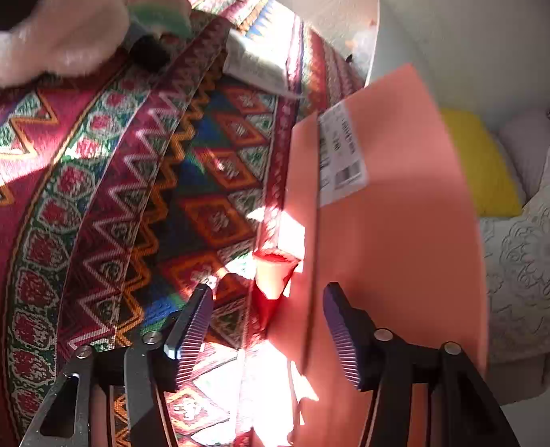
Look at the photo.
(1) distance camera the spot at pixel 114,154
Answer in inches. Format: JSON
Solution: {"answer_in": 4.4}
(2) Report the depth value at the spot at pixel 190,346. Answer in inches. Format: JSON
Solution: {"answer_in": 3.1}
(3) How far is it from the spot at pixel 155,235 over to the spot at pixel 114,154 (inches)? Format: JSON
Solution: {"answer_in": 2.1}
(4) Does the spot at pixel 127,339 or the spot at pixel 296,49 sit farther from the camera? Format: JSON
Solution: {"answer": "spot at pixel 296,49"}
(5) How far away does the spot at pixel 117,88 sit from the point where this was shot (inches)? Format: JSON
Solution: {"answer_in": 4.6}
